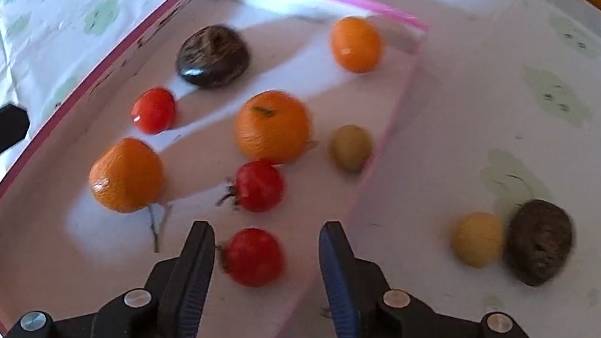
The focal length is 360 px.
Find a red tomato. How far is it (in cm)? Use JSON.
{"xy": [156, 109], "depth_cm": 20.5}
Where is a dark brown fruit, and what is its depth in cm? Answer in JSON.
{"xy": [538, 239], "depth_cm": 13.3}
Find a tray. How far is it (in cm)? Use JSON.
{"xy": [40, 248], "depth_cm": 18.6}
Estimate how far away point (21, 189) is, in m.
0.196
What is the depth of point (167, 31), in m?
0.266
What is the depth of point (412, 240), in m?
0.168
